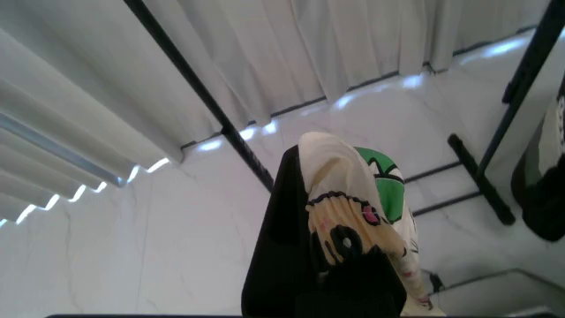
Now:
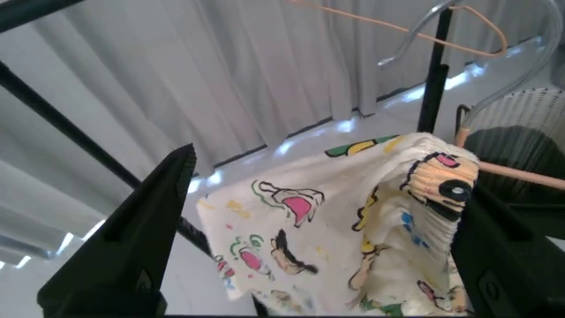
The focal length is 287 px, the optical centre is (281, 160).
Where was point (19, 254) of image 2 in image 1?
[98, 180]
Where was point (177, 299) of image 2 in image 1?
[231, 234]
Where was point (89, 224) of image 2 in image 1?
[154, 159]
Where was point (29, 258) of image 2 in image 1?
[105, 184]
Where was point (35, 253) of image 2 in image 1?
[110, 180]
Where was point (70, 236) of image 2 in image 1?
[137, 167]
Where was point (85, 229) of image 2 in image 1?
[150, 163]
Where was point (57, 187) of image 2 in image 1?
[129, 122]
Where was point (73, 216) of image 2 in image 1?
[141, 151]
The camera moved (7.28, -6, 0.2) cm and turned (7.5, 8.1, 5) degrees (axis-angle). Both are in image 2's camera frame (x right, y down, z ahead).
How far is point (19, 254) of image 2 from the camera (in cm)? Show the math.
Match in image 1: (98, 180)
Lens distortion: small
Without the rotation = (98, 180) rotated by (-7.5, -8.1, -5) degrees = (34, 243)
Disparity in x = 34 - 19 = 15 px
Pixels from centre = 34 - 281 = -247 px
Depth = (focal length * move right - pixels from centre * move ahead) / disparity = (287 * 7.28 - (-247) * 0.2) / 15 = (2089.36 - (-49.4)) / 15 = 2138.76 / 15 = 142.6 cm
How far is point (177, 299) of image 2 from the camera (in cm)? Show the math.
Match in image 1: (231, 234)
Lens distortion: small
Without the rotation = (231, 234) rotated by (-7.5, -8.1, -5) degrees = (194, 286)
Disparity in x = 194 - 177 = 17 px
Pixels from centre = 194 - 281 = -87 px
Depth = (focal length * move right - pixels from centre * move ahead) / disparity = (287 * 7.28 - (-87) * 0.2) / 17 = (2089.36 - (-17.4)) / 17 = 2106.76 / 17 = 123.9 cm
